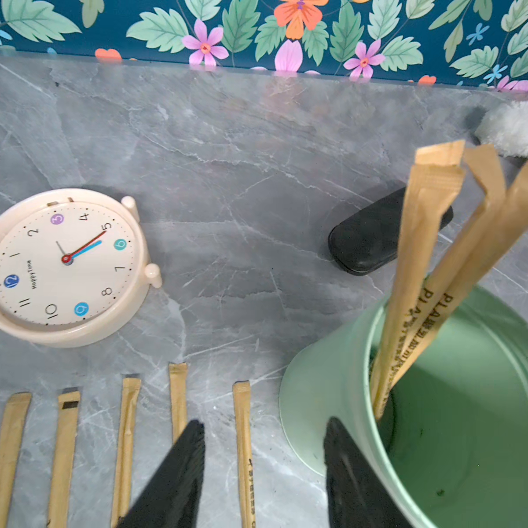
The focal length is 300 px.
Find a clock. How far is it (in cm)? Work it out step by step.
Position in the image: (64, 272)
Opposite edges: (34, 195), (88, 343)
Apparent size = sqrt((88 - 34)^2 + (343 - 195)^2) = 158 px
True size: about 12.9 cm
Depth = focal length * true size / apparent size = 300 * 12.9 / 158 = 24.5 cm
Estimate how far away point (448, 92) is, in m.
0.489
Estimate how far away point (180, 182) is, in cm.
32.7
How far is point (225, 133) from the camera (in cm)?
36.8
